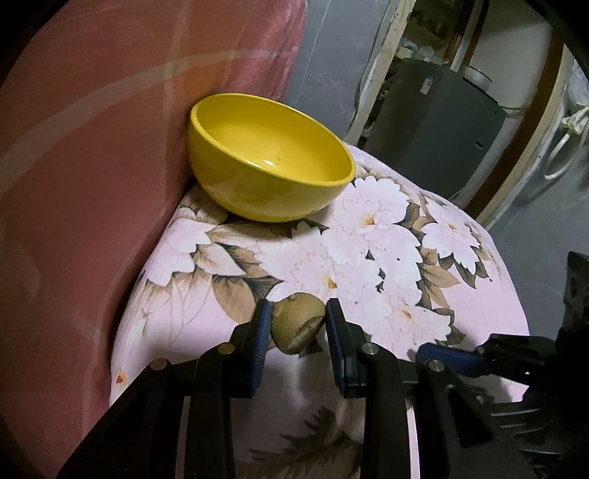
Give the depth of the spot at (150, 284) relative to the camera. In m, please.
0.117 m

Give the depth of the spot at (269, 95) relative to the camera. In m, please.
0.306 m

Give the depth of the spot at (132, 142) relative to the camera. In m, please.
0.075 m

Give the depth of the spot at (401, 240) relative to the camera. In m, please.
0.209 m

